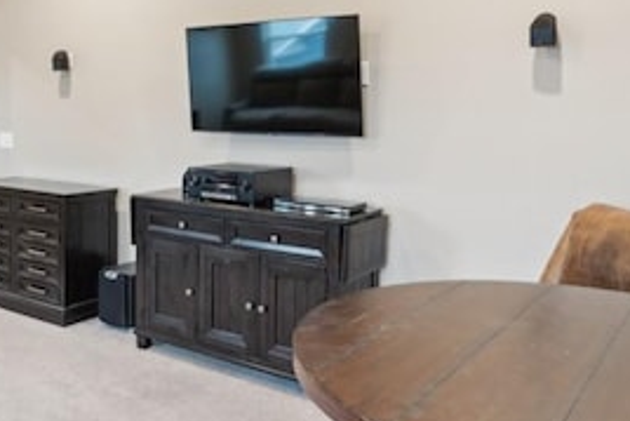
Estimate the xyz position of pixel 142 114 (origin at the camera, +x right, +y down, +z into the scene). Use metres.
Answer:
(-1.18, -0.65, 4.65)

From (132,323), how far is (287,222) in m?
1.47

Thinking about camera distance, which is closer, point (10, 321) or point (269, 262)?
point (269, 262)

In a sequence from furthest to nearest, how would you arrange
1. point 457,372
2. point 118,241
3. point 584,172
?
1. point 118,241
2. point 584,172
3. point 457,372

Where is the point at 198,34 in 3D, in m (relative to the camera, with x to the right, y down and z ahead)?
(-0.70, -1.06, 4.10)

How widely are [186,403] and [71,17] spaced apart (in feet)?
9.72

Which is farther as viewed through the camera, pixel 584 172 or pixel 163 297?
pixel 163 297

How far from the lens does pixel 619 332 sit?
1.78 metres

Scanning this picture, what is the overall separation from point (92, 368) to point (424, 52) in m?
2.40

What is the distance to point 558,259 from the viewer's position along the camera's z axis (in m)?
2.93

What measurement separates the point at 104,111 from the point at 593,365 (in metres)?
3.98

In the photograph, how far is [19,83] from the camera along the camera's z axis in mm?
5260

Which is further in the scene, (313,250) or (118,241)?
(118,241)

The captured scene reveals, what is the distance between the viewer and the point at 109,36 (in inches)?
186

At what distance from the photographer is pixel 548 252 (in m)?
3.48

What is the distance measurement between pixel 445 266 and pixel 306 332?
7.20 feet

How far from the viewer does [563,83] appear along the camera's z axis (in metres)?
3.34

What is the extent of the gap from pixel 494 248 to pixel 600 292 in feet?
4.66

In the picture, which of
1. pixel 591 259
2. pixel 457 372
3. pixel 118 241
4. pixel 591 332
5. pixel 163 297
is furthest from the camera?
pixel 118 241

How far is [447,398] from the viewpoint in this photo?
1.33m

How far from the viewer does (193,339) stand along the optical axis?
398cm

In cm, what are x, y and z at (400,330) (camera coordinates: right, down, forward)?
(17, 25, 168)

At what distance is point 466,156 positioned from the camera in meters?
3.60
